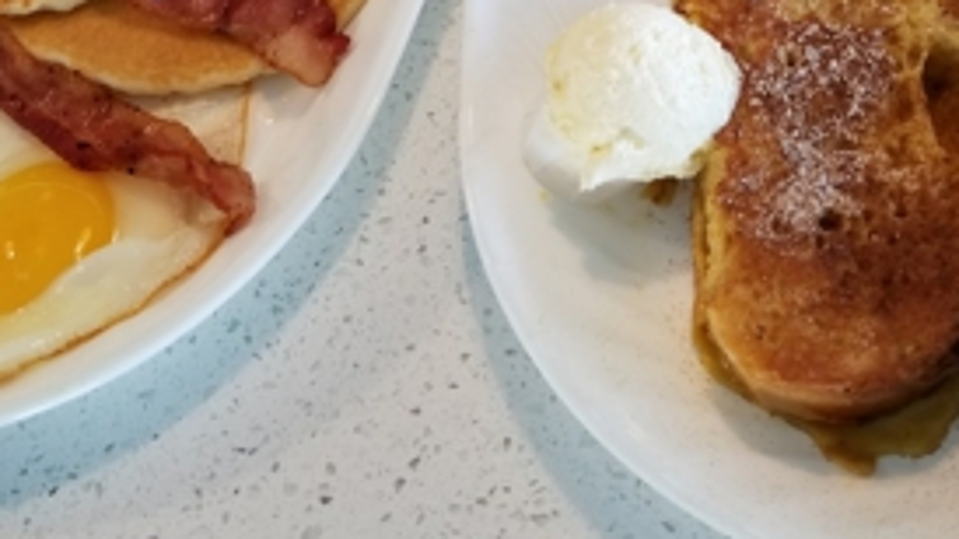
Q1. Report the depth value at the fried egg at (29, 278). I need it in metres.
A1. Around 0.539 metres

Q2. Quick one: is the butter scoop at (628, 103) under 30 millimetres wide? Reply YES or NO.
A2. NO

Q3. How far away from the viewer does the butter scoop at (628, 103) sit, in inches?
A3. Around 19.7 inches

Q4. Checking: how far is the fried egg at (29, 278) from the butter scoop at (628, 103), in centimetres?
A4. Around 15.5 centimetres

